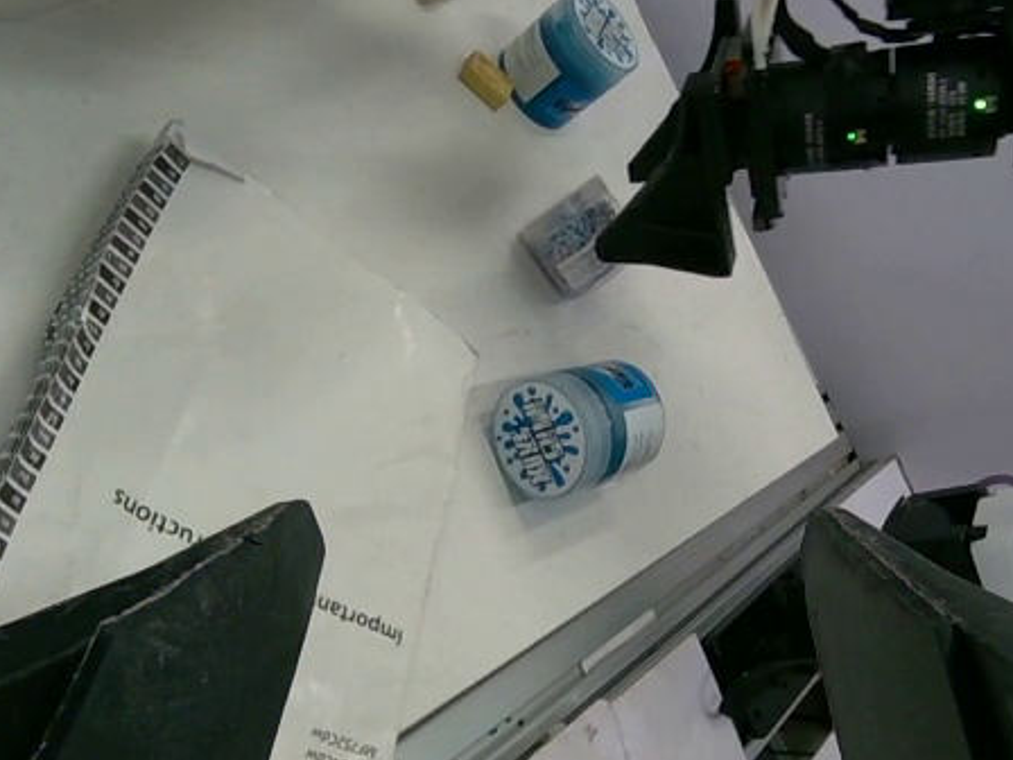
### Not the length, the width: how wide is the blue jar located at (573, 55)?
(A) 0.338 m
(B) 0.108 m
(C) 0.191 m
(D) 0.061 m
D

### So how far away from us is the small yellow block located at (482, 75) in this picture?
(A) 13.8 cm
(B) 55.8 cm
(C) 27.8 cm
B

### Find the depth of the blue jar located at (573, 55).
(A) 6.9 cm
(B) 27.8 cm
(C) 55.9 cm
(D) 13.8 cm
C

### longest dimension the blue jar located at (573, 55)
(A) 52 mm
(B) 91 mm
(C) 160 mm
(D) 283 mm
B

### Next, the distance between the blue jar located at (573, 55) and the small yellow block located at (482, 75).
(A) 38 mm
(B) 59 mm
B

